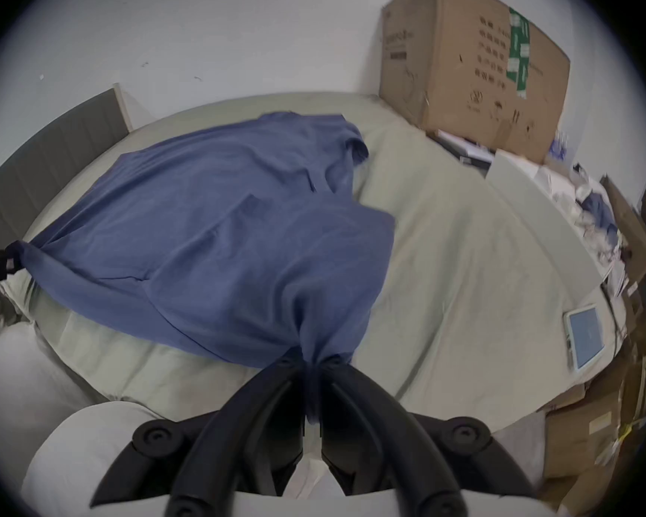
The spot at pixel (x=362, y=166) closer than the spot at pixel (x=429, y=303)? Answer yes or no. no
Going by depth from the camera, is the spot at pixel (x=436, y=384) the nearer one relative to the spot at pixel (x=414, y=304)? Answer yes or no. yes
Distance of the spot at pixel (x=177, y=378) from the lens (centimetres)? 11.8 cm
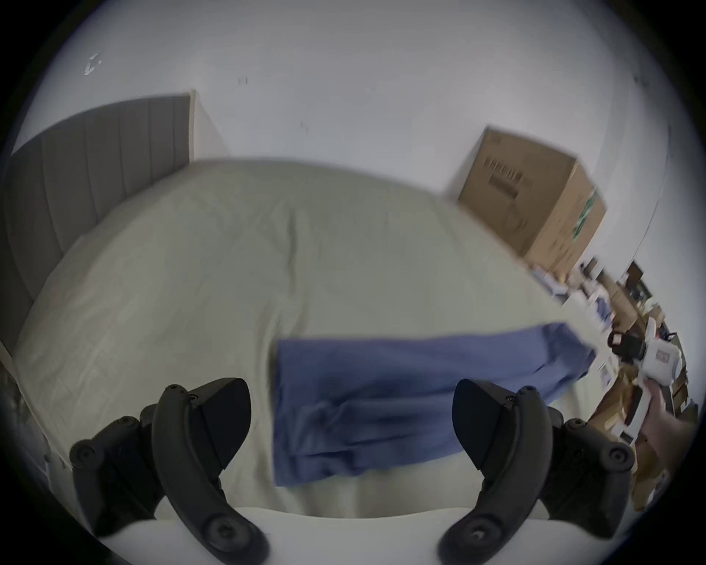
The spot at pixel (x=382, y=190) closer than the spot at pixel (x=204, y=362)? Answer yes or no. no
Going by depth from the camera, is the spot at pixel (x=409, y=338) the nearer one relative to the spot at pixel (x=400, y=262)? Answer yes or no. yes
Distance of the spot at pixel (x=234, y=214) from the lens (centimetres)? 35.4 cm
